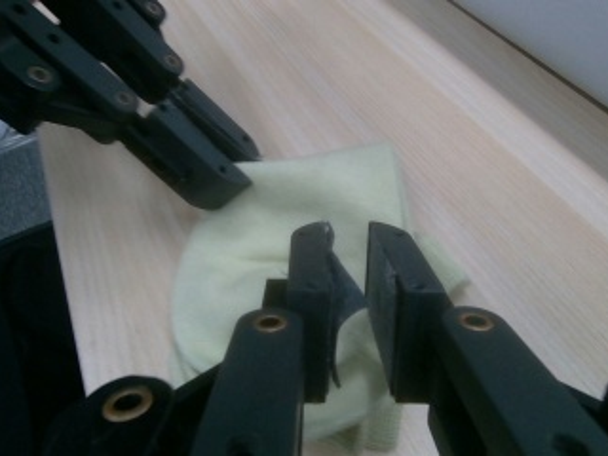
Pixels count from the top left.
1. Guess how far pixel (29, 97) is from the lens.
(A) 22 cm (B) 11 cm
(B) 11 cm
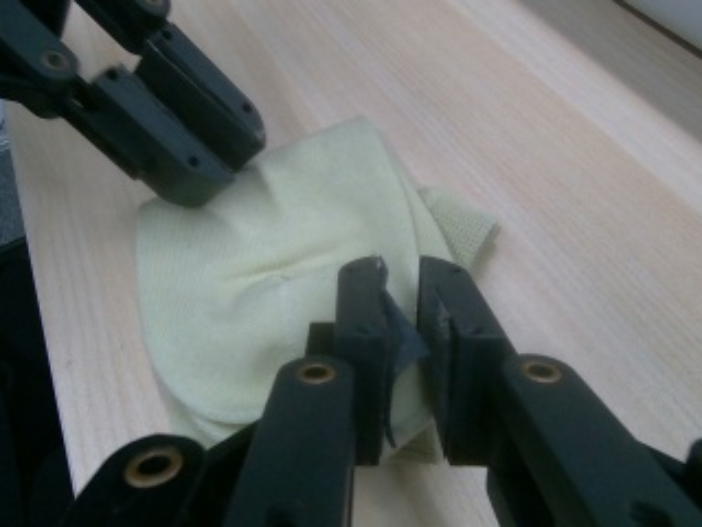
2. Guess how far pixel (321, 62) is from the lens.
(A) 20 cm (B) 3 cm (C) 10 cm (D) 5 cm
(A) 20 cm
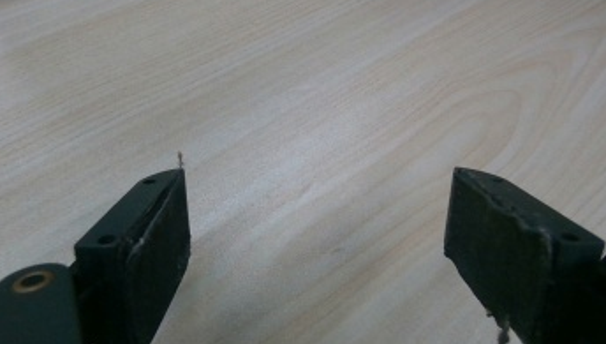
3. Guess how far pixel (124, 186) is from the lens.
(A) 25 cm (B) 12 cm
(B) 12 cm
